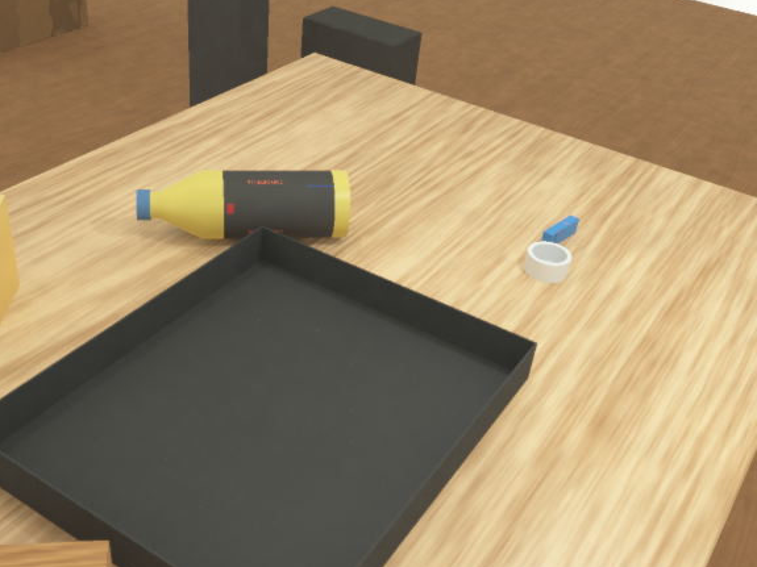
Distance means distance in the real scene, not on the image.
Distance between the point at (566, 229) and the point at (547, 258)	5 cm
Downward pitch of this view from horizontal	35°
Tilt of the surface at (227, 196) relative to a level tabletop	47°
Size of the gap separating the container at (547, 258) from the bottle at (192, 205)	18 cm
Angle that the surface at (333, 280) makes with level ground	90°
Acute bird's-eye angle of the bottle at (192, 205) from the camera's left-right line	10°
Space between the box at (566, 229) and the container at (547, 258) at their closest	2 cm
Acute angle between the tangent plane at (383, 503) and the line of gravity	90°
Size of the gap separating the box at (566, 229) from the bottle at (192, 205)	20 cm
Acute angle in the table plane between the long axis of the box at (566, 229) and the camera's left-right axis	48°
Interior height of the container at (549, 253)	2 cm
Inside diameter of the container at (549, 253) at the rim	3 cm
